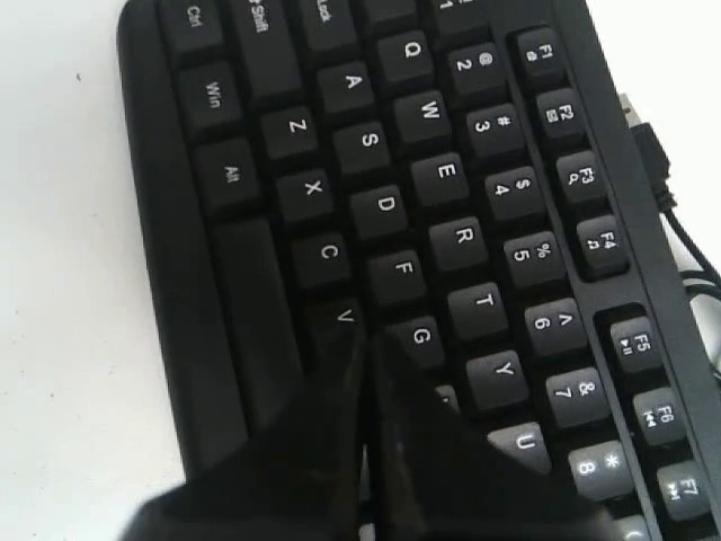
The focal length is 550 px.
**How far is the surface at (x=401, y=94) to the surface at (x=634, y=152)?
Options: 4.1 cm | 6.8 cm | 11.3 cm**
6.8 cm

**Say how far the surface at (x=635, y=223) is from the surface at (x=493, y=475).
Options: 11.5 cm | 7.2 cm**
11.5 cm

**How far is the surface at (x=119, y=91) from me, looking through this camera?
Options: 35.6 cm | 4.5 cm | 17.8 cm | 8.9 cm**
17.8 cm

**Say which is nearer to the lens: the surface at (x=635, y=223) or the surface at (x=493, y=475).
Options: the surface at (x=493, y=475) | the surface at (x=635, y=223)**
the surface at (x=493, y=475)

